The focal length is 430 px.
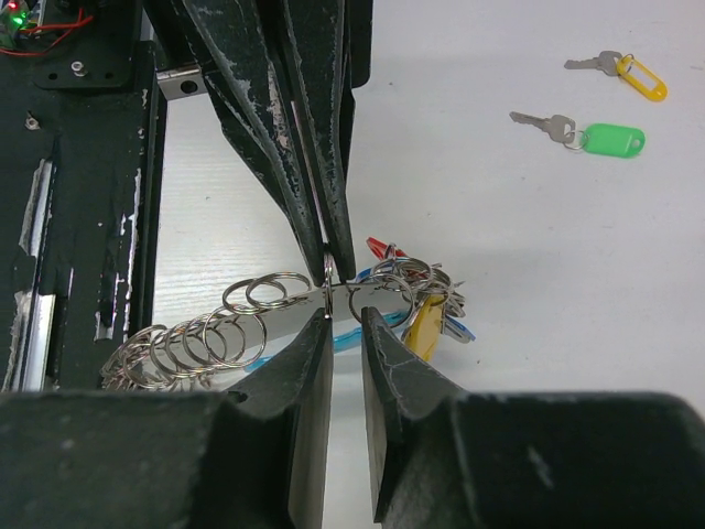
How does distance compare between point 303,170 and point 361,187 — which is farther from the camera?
point 361,187

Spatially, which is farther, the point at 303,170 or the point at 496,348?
the point at 496,348

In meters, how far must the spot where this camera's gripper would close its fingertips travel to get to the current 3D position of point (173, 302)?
0.17

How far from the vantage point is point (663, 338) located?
0.29 meters

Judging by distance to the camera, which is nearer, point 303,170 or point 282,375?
point 282,375

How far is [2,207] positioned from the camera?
0.29 m

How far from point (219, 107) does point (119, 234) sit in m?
0.19

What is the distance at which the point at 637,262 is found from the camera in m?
0.31

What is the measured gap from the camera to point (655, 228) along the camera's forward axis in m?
0.32

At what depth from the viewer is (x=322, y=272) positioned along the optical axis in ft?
0.41

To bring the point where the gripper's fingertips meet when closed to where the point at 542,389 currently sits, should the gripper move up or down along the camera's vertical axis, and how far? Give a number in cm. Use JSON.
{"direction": "down", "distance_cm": 6.3}

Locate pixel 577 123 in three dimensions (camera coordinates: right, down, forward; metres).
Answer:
(0.180, -0.113, 0.341)

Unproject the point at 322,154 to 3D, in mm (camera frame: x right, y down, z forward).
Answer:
(-8, -29, 114)

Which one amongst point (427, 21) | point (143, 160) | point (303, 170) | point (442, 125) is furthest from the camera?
point (427, 21)

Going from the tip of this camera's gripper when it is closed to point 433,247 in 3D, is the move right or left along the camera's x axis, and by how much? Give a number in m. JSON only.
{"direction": "right", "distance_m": 0.059}

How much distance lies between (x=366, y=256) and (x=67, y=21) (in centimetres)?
29.3

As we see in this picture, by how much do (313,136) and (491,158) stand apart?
0.817 ft

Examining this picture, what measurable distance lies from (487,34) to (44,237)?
0.38m

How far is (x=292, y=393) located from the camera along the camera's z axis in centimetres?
7.6

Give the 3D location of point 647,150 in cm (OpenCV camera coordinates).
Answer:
(23.3, -9.1, 33.6)

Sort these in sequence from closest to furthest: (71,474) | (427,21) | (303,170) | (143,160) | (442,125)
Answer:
(71,474)
(303,170)
(143,160)
(442,125)
(427,21)

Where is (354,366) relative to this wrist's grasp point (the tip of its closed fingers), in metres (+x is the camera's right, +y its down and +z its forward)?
(0.003, 0.047, 0.126)

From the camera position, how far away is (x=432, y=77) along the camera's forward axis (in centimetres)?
34.6

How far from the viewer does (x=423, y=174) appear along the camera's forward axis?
0.32m

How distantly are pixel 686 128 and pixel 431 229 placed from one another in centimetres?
23.5

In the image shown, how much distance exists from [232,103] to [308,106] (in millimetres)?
38

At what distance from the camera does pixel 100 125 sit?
12.36 inches
